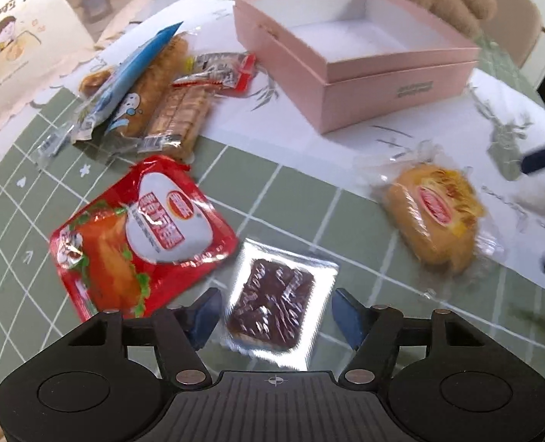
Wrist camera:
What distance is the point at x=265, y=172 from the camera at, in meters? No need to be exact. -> 0.20 meters or so.
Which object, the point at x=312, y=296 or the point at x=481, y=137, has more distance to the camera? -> It would be the point at x=481, y=137.
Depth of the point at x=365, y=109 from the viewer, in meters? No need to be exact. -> It's 0.21 meters away.
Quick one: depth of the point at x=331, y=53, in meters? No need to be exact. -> Depth: 0.27 meters.
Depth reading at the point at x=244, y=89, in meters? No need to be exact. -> Maybe 0.24 meters.
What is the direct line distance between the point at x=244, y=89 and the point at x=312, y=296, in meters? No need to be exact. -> approx 0.19 meters
